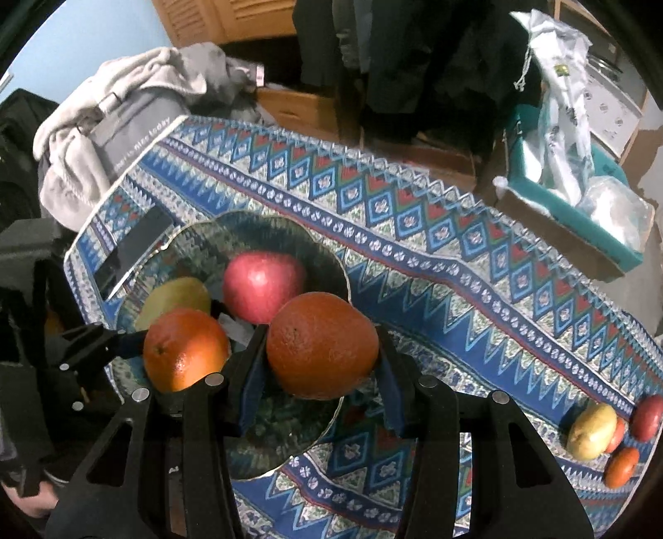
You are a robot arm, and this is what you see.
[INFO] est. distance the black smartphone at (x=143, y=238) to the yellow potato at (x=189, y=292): 176 millimeters
